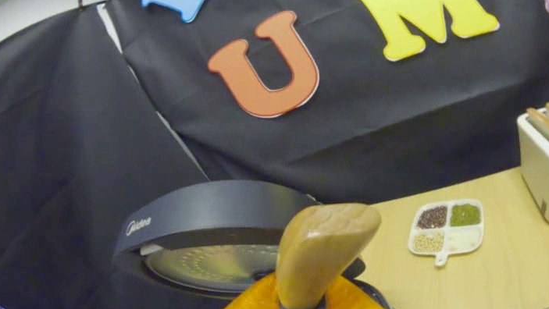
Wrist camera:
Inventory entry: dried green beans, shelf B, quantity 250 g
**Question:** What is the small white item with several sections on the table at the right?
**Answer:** It is a small divided dish holding what look like different grains or beans.

**Question:** Work out how much farther the point at (435, 123) lies from the camera than the point at (259, 209) does. Round it.
**Answer:** 0.40 meters

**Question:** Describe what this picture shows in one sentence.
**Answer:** A dark appliance with its lid open stands by a light wooden table, with a rounded wooden object in front of it and colourful cut-out letters on a dark cloth behind.

**Question:** How far from the camera would you say the cooker lid near (209, 211) is? Round it.
**Answer:** 0.15 meters

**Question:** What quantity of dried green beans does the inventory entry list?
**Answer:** 250 g

**Question:** Which is the more distant of the point at (130, 230) and the point at (165, 39)?
**Answer:** the point at (165, 39)

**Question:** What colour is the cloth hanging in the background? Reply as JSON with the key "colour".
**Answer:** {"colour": "black"}

**Question:** Which of the two, the point at (250, 159) or the point at (219, 229), is further from the camera?
**Answer:** the point at (250, 159)

